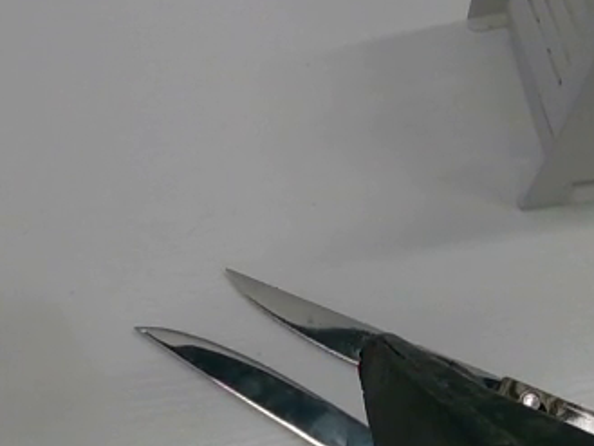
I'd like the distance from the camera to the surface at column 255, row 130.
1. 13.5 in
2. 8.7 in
1. 13.5 in
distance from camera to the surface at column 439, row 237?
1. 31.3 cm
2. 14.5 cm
1. 31.3 cm
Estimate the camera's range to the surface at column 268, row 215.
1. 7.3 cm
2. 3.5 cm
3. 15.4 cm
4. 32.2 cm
4. 32.2 cm
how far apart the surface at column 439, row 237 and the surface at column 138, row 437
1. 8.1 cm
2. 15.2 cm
2. 15.2 cm
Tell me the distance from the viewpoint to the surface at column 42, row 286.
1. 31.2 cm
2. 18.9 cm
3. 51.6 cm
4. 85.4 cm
1. 31.2 cm
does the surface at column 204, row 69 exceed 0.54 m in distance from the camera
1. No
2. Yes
1. No
